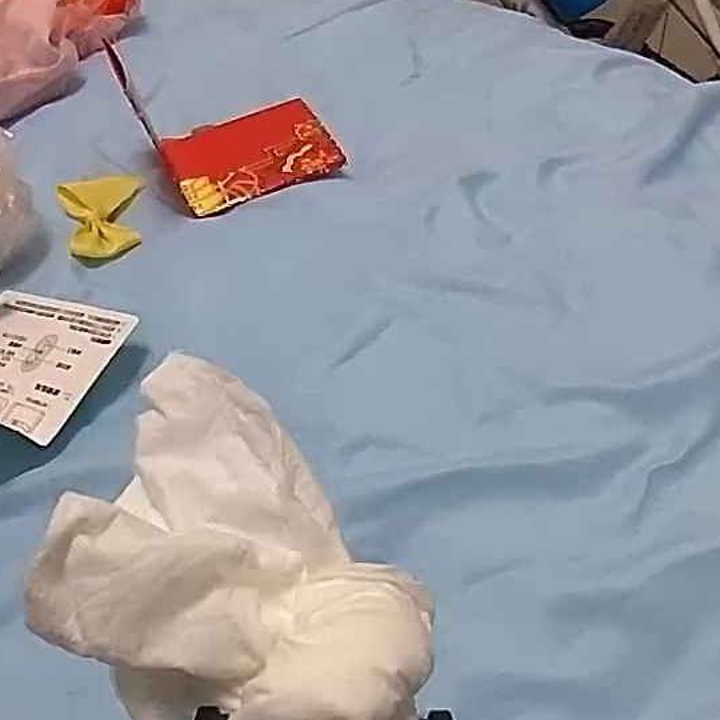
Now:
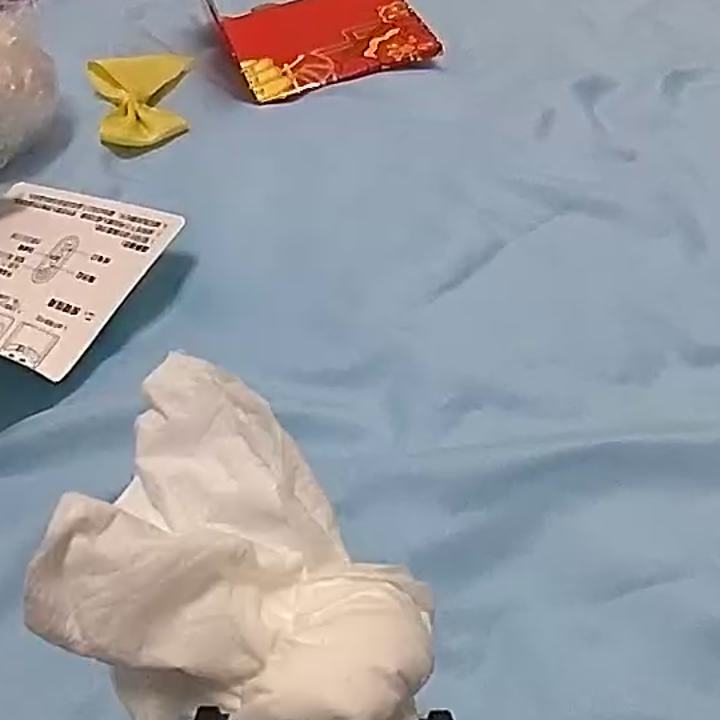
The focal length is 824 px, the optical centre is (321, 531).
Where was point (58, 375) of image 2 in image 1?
[45, 441]
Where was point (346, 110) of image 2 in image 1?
[269, 217]
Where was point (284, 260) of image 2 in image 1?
[218, 346]
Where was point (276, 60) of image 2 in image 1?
[211, 178]
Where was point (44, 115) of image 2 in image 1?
[25, 234]
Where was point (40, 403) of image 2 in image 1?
[33, 462]
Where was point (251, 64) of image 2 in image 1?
[190, 183]
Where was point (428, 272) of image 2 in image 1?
[330, 348]
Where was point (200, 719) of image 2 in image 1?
on the gripper
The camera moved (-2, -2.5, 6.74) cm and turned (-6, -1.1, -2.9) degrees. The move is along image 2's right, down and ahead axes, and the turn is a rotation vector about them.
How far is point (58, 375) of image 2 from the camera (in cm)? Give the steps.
Match in image 1: (45, 441)
Lens distortion: too large to triangulate
Depth by eye ~ 23.4 cm
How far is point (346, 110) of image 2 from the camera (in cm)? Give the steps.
Match in image 1: (269, 217)
Lens distortion: too large to triangulate
Depth by eye ~ 30.1 cm
